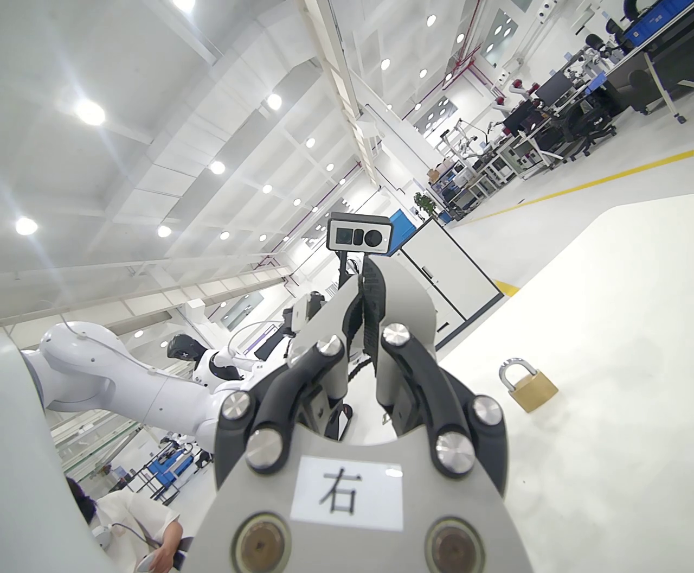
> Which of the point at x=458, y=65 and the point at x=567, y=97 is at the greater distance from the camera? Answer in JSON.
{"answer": "point at x=458, y=65"}
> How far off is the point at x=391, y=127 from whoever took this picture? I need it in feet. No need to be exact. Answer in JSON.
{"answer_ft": 17}
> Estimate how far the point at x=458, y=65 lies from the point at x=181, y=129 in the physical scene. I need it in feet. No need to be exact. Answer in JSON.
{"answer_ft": 21}
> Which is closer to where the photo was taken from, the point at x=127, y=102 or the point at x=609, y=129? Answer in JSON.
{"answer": "point at x=127, y=102"}
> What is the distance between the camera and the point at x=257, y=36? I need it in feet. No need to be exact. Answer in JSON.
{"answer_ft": 9}
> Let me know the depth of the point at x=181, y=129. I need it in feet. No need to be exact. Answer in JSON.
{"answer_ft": 9}
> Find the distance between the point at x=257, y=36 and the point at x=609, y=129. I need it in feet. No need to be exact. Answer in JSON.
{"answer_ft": 15}
